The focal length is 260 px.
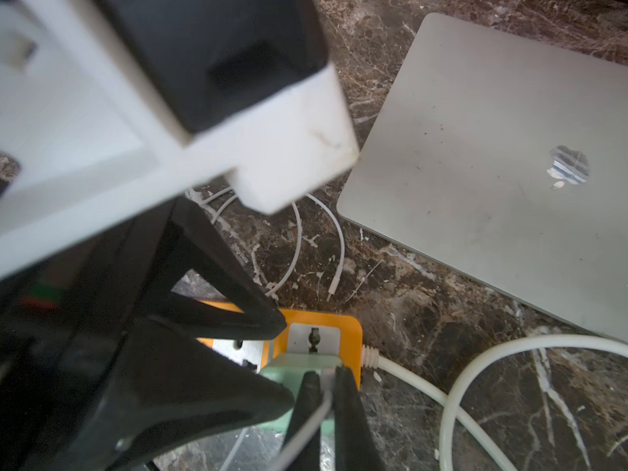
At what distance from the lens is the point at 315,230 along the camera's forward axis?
220 millimetres

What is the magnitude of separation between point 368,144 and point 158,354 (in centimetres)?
20.0

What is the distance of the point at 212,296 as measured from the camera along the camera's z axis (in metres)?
0.218

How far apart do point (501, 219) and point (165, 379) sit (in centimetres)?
21.8

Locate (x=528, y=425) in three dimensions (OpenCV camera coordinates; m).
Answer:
(0.142, 0.117, 0.167)

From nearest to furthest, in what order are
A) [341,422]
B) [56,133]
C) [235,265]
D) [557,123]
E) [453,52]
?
[56,133], [341,422], [235,265], [557,123], [453,52]

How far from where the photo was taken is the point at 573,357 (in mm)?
173

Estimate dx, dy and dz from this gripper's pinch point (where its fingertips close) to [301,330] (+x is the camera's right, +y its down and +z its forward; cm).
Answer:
(-1.3, 0.7, 7.7)

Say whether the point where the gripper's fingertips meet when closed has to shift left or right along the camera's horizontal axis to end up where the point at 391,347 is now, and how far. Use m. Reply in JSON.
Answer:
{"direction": "right", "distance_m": 0.051}

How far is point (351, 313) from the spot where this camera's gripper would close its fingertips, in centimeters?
10.7

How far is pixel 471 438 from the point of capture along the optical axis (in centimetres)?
17.0

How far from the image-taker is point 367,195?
20.8 centimetres

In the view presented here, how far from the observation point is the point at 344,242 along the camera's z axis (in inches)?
8.45

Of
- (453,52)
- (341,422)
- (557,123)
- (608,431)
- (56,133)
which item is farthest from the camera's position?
(453,52)

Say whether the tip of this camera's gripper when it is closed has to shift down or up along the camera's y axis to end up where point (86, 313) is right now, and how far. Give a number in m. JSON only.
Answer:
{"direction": "up", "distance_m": 0.033}

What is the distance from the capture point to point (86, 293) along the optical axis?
2.64 inches

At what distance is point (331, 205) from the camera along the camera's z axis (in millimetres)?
224

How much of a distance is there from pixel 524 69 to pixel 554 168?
90 millimetres

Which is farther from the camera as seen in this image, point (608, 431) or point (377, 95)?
point (377, 95)

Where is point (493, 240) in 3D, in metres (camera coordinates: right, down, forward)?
(0.132, 0.003, 0.186)

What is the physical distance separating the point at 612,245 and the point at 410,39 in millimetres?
237

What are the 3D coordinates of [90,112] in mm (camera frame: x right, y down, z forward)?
(-38, -20, 47)

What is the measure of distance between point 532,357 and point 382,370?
104mm

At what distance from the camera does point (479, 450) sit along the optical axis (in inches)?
6.62

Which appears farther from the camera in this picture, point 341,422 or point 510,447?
point 510,447

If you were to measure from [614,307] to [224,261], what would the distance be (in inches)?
9.74

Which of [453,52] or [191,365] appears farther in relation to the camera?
[453,52]
